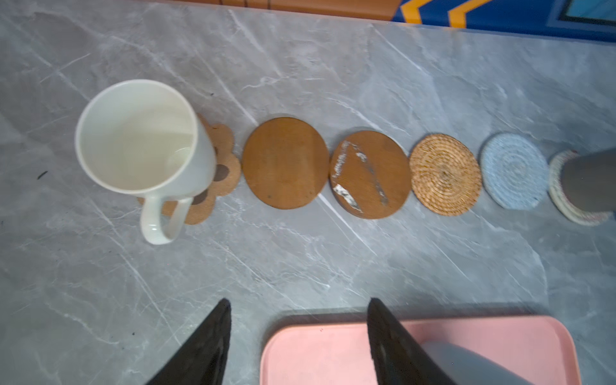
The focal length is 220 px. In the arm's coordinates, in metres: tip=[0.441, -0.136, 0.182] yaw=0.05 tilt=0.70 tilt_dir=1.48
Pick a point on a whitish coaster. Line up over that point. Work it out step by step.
Whitish coaster: pixel (556, 190)
Where the gripper would land: (281, 268)
Error right in the picture ≈ 0.389 m
Error up in the picture ≈ 0.094 m
Picture right, in the arm's axes = (cos(yaw), sin(yaw)) = (cos(0.05), sin(0.05)) = (0.999, 0.050)
Picture up, in the arm's axes = (-sin(yaw), cos(yaw)) = (-0.050, 0.999)
Move = error right · picture right + error up · picture up = 0.389 · (0.999, 0.050) + 0.094 · (-0.050, 0.999) = (0.384, 0.113) m
Goal = tip + move = (0.441, -0.136) + (0.384, 0.113) = (0.825, -0.023) m
Distance to move = √(0.384² + 0.113²) = 0.400 m
Lined up before the move (within 0.02 m)? 0.400 ≥ 0.02, so no
